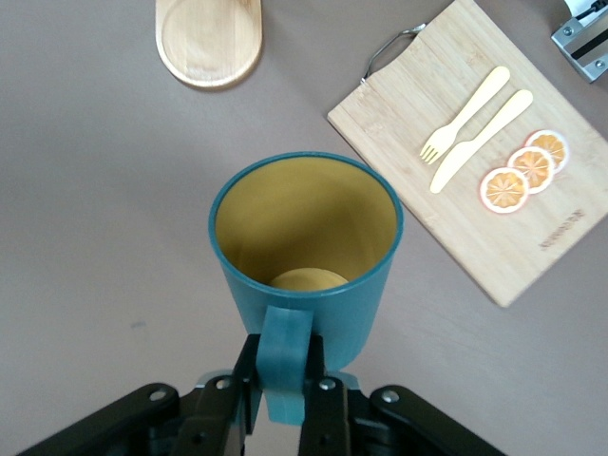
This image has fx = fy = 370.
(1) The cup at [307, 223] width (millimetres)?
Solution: 68 millimetres
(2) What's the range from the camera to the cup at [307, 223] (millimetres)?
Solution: 209 millimetres
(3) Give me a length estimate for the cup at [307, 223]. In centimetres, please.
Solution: 11.0 centimetres
